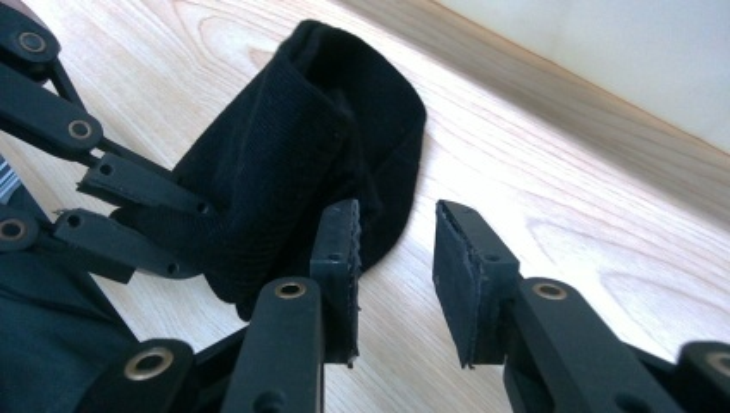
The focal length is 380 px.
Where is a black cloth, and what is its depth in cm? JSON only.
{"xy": [310, 143], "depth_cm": 9.7}
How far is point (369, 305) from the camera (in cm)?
13.8
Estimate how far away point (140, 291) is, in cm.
16.0
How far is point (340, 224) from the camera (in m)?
0.08
